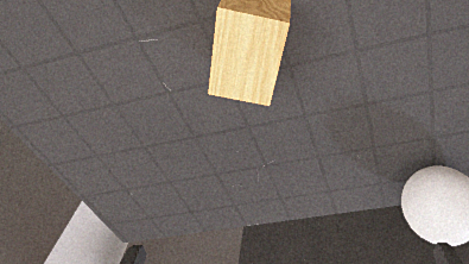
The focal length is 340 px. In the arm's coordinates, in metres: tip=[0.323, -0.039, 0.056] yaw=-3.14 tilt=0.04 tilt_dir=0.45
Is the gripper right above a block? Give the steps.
Block: pixel (248, 45)
Spot straight below the gripper: (293, 67)
Offset right in the image ≈ -0.023 m
Offset up in the image ≈ 0.032 m
Image right, in the arm's axes = (cos(yaw), sin(yaw)) = (cos(-3.14), sin(-3.14)) = (-1.000, -0.002)
Image up, in the arm's axes = (-sin(yaw), cos(yaw)) = (0.002, -1.000)
Move = offset right × image right + offset up × image up = -0.023 × (-1.000, -0.002) + 0.032 × (0.002, -1.000) = (0.023, -0.032) m
New position = tip + move = (0.323, -0.039) + (0.023, -0.032) = (0.346, -0.071) m
Length of the move = √(0.023² + (-0.032)²) = 0.039 m
Lined up (within 0.02 m)? 0.039 ≥ 0.02, so no
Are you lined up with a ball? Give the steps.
Ball: pixel (443, 205)
Spot straight below the gripper: (293, 67)
Offset right in the image ≈ 0.102 m
Offset up in the image ≈ -0.081 m
Image right, in the arm's axes = (cos(yaw), sin(yaw)) = (cos(-3.14), sin(-3.14)) = (-1.000, -0.002)
Image up, in the arm's axes = (-sin(yaw), cos(yaw)) = (0.002, -1.000)
Move = offset right × image right + offset up × image up = 0.102 × (-1.000, -0.002) + (-0.081) × (0.002, -1.000) = (-0.102, 0.081) m
New position = tip + move = (0.323, -0.039) + (-0.102, 0.081) = (0.221, 0.042) m
Length of the move = √((-0.102)² + 0.081²) = 0.130 m
Lined up (within 0.02 m)? 0.130 ≥ 0.02, so no
